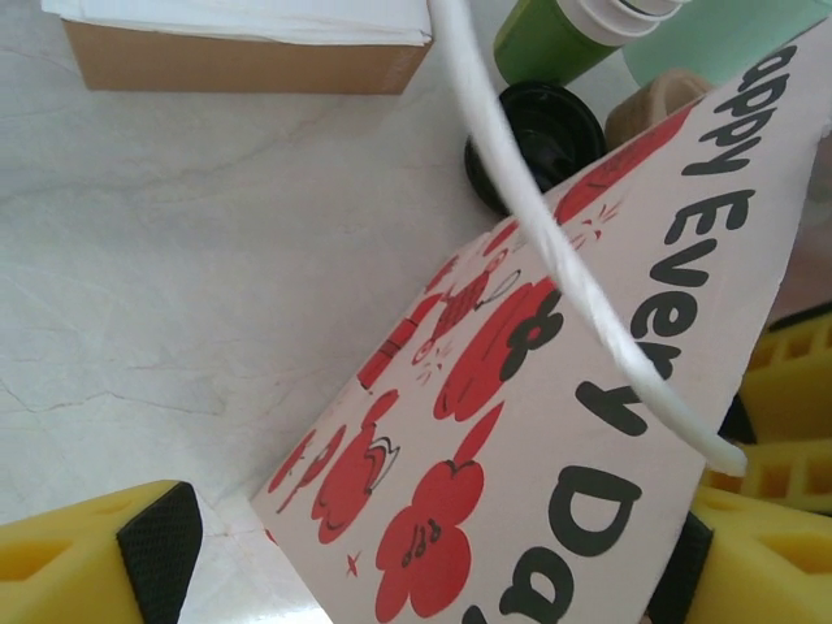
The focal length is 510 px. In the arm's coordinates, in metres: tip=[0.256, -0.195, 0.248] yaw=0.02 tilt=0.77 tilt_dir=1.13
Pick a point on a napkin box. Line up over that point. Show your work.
Napkin box: at (120, 59)
Going straight down, the gripper lands at: (254, 451)
Offset right in the image ≈ -0.089 m
Offset up in the image ≈ 0.211 m
Image right, in the arm's axes = (cos(yaw), sin(yaw)) = (cos(0.02), sin(0.02)) = (1.000, 0.020)
Image up, in the arm's axes = (-sin(yaw), cos(yaw)) = (-0.020, 1.000)
Move = offset right × image right + offset up × image up = -0.089 × (1.000, 0.020) + 0.211 × (-0.020, 1.000) = (-0.093, 0.209) m
New position = tip + move = (0.256, -0.195) + (-0.093, 0.209) = (0.163, 0.014) m
Length of the move = √((-0.093)² + 0.209²) = 0.229 m
Lined up to begin with (within 0.02 m)? 0.229 ≥ 0.02, so no
